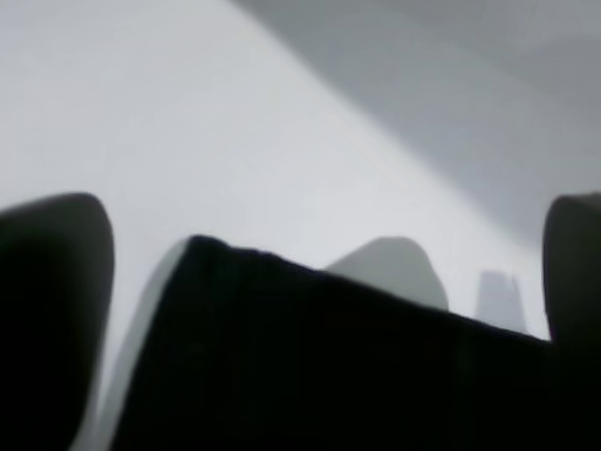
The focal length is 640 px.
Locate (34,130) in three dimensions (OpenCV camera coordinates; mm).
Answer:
(-47, -17, 117)

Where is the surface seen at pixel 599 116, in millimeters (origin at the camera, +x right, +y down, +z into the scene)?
(75, -27, 155)

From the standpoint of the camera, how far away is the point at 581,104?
15.4 cm

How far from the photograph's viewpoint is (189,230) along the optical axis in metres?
0.120

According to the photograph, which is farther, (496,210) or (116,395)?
(496,210)

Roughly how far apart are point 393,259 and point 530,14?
0.242 ft

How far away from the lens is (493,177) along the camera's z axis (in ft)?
0.468

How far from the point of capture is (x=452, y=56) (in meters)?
0.146

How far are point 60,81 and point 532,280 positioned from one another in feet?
0.346

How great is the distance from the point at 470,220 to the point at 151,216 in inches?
2.67

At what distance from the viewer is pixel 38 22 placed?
12.1 centimetres

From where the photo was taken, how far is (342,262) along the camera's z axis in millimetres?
128

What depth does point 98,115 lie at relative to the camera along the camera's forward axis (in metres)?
0.121

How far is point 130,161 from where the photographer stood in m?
0.121

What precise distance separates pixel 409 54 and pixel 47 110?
0.077 meters
